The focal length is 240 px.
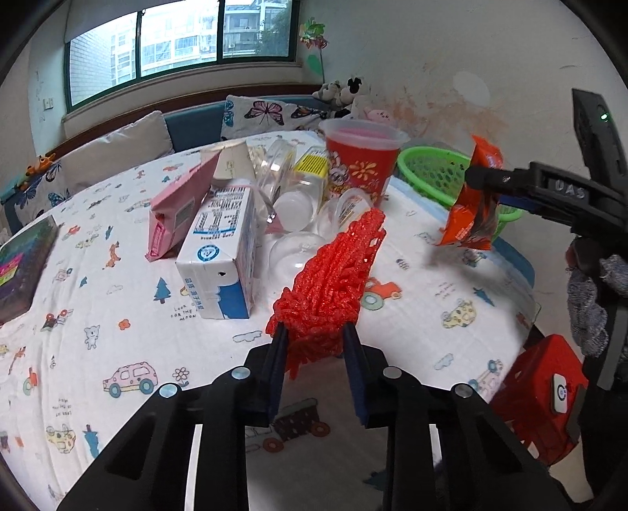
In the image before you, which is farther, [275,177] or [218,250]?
[275,177]

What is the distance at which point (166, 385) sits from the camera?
66mm

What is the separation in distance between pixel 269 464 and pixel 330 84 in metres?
1.64

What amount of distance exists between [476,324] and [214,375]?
223mm

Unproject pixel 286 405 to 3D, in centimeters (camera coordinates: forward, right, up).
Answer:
(13.5, -1.7, -8.6)

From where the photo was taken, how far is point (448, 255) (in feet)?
0.82

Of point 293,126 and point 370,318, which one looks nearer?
point 370,318

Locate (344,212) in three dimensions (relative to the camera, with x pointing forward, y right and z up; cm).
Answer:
(20.9, 2.7, 4.9)

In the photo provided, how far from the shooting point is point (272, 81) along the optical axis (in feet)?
5.09

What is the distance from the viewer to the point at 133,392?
122 millimetres

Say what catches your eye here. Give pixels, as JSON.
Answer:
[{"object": "red foam net", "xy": [334, 279]}]

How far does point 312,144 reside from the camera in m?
0.51

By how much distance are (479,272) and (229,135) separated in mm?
1207

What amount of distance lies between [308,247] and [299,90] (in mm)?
1673

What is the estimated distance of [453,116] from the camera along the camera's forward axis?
82.4 cm

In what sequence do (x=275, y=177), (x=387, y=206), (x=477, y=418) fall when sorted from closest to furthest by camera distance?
(x=477, y=418)
(x=275, y=177)
(x=387, y=206)

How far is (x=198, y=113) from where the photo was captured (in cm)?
94.4

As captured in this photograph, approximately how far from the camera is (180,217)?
0.16 m
